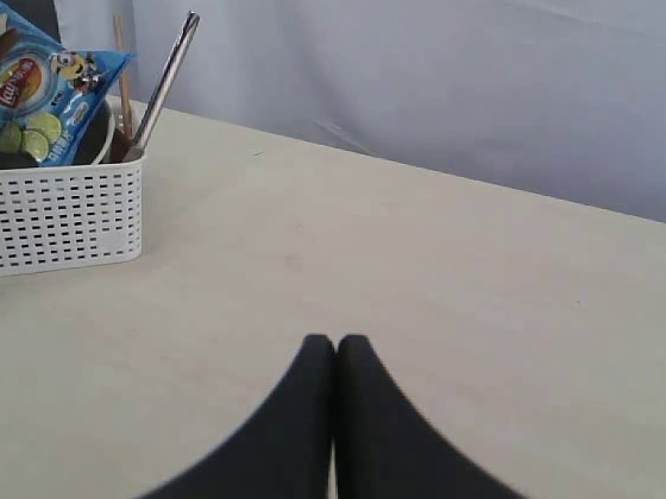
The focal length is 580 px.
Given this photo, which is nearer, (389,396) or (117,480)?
(389,396)

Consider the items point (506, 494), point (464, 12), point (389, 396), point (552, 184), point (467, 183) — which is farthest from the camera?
point (552, 184)

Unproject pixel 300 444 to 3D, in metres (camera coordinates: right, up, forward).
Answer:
(-0.004, -0.025, 0.076)

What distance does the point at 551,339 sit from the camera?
0.445m

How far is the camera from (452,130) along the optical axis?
2.951 ft

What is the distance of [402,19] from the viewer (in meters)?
0.855

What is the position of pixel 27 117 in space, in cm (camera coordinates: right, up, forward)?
(-22.4, 9.7, 42.7)

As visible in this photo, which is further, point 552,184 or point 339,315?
point 552,184

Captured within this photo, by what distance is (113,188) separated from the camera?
0.440 metres

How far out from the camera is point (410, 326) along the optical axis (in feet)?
1.453

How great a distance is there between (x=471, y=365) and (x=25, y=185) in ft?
1.109

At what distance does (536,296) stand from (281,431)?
450mm

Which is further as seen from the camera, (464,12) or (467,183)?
(464,12)

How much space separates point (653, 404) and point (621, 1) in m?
0.569

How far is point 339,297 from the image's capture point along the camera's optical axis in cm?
46.6

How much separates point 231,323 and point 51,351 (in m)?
0.119

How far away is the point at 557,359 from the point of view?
0.425 m

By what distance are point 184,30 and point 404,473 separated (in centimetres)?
40.3

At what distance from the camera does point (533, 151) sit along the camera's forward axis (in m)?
0.872

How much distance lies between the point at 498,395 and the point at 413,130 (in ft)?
1.985

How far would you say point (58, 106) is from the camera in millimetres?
432

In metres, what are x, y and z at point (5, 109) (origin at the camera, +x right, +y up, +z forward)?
(-0.238, 0.102, 0.423)

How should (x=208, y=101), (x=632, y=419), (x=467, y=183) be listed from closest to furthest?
(x=632, y=419), (x=467, y=183), (x=208, y=101)
